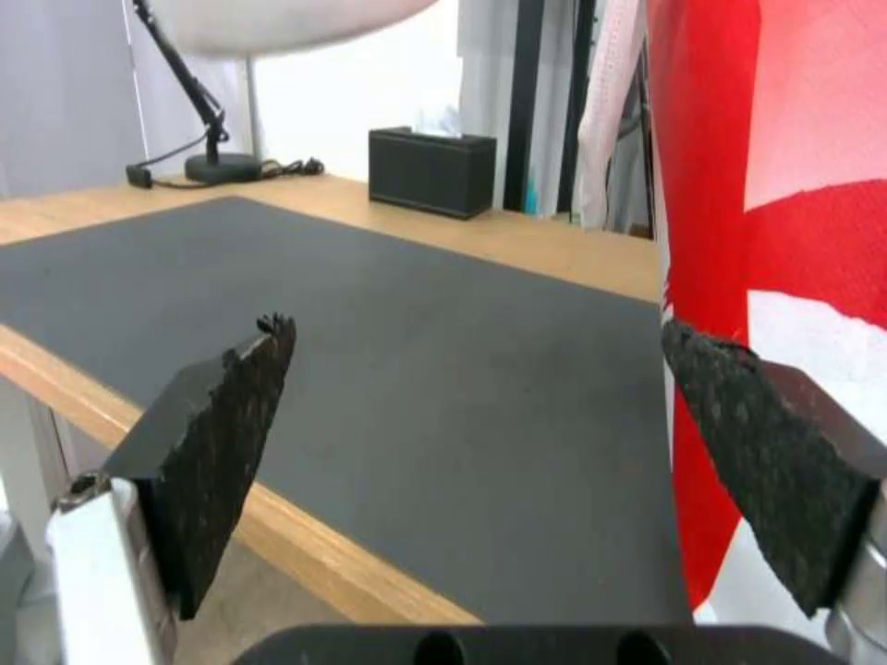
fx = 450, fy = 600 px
The overall length of the black box works out to 22 centimeters.
The distance from the camera to the black box is 76 centimeters.
